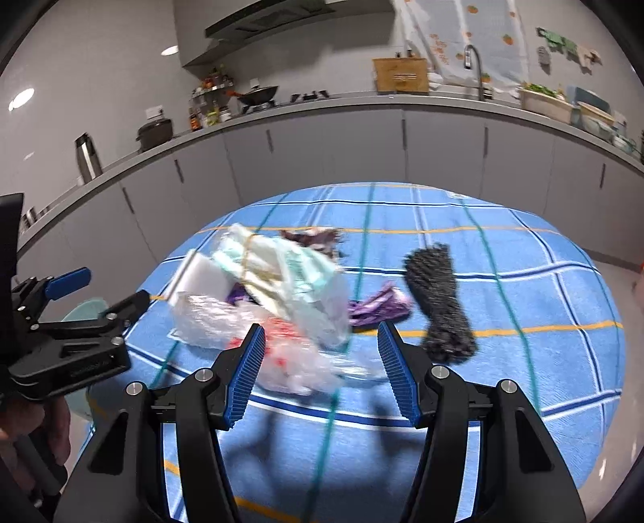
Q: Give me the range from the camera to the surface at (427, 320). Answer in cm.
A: 20.0 centimeters
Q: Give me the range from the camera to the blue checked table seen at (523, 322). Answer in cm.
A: 16.4 centimeters
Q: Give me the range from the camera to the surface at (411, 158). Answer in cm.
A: 115.8 centimeters
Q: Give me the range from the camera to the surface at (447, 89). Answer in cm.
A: 121.5 centimeters
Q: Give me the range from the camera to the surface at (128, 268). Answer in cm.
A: 110.0 centimeters
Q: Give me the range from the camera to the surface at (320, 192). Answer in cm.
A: 44.7 centimeters
